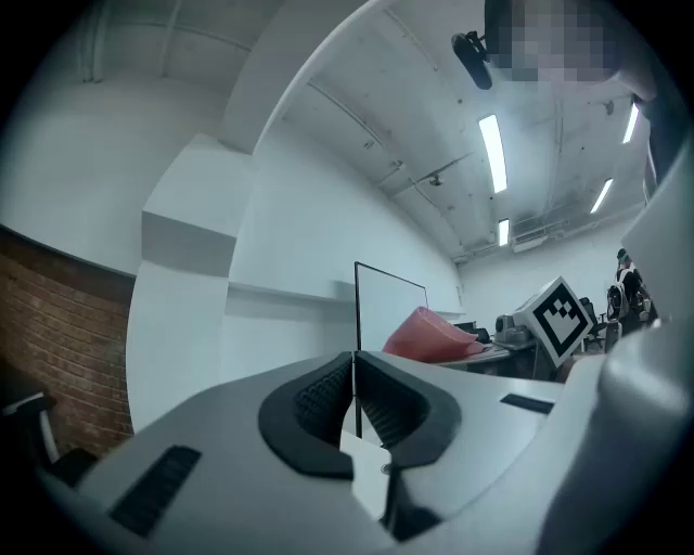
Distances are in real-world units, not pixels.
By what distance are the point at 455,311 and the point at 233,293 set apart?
13.994 ft

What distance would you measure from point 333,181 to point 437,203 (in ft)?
6.941

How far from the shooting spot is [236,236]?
0.575 metres

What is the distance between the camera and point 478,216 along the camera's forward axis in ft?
9.271

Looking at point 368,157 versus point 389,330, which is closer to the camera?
point 389,330

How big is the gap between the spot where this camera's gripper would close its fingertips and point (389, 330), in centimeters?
113.9

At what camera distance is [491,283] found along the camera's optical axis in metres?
3.959

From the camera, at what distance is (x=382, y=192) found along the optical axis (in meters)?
2.174

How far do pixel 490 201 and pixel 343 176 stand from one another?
2.964m

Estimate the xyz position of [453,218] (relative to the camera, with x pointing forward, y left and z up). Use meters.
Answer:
(2.952, -2.209, 1.154)

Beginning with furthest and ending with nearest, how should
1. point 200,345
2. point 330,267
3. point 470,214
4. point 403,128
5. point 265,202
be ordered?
point 470,214
point 403,128
point 330,267
point 265,202
point 200,345

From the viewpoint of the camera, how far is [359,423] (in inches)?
28.50

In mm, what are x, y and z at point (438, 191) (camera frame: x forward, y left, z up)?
(2335, -1511, 1368)

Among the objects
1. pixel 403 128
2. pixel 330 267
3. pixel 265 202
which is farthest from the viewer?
pixel 403 128

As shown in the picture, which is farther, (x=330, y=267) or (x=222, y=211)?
(x=330, y=267)

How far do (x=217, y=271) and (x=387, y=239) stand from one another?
1673 mm

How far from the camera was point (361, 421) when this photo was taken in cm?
73.0

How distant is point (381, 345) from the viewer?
3.395 feet

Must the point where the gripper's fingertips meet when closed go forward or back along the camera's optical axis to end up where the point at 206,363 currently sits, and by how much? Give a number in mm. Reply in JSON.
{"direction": "forward", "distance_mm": 373}

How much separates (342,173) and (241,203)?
50.54 inches

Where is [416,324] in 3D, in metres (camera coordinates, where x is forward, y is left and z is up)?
(0.148, -0.068, -0.049)

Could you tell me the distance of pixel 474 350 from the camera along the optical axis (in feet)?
0.418

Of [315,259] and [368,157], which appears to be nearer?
[315,259]

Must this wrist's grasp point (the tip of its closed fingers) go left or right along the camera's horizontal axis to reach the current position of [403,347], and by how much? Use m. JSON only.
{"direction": "right", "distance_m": 0.051}

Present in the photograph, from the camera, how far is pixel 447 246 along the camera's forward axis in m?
3.788

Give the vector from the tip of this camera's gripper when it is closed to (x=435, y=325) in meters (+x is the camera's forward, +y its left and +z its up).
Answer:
(0.028, -0.074, 0.005)

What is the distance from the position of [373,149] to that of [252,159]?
142.7 cm
